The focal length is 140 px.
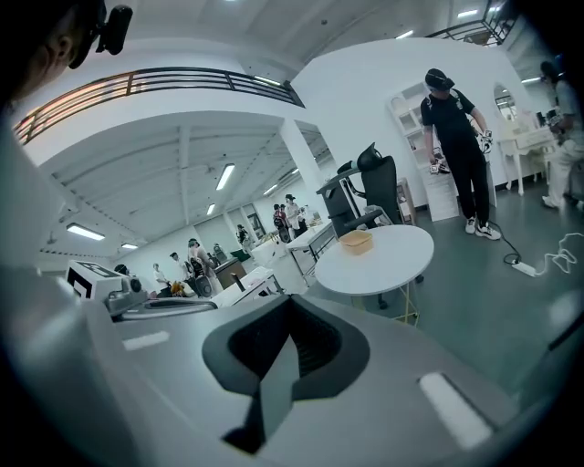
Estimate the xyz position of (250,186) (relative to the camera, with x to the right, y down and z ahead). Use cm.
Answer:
(-151.9, -154.5, 469.5)

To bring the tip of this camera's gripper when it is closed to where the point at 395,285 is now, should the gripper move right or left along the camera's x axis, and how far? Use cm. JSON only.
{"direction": "right", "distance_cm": 27.6}

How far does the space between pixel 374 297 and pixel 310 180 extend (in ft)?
5.927

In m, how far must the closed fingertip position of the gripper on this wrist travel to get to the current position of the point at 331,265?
0.513

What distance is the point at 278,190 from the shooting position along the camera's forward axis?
17.018 feet

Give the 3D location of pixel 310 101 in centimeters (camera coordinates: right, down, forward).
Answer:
(37.1, -271.1, 229.2)

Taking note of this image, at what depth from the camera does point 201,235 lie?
4380 mm

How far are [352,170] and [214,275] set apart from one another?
124.17 inches

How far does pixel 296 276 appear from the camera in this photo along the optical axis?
8.645 feet

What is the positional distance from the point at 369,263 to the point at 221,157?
3.209 m

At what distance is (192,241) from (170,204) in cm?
174.4

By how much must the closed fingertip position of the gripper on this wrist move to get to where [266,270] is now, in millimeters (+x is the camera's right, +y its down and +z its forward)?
(-265, 370, 1285)

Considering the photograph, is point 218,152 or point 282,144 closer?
point 218,152

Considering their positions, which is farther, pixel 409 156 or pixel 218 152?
pixel 218 152

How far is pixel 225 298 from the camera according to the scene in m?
1.109

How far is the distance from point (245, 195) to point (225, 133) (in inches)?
115.30

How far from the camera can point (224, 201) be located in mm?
4597

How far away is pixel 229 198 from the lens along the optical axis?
15.194ft

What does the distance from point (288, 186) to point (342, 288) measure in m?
5.294

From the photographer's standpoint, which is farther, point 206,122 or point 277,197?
point 277,197

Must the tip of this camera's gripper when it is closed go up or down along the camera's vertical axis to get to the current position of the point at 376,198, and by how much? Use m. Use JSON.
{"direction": "up", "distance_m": 0.324}

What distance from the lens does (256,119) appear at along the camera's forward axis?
5.588 feet

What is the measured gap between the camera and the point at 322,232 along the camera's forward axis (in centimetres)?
189.2

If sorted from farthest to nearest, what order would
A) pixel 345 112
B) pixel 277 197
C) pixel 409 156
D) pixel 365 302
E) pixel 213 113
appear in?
pixel 277 197, pixel 345 112, pixel 409 156, pixel 213 113, pixel 365 302

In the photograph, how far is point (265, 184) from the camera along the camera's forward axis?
5.019m

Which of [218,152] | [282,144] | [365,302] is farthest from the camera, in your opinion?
[282,144]

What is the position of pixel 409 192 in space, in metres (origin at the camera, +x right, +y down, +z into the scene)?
(1.797, -0.572, 1.737)
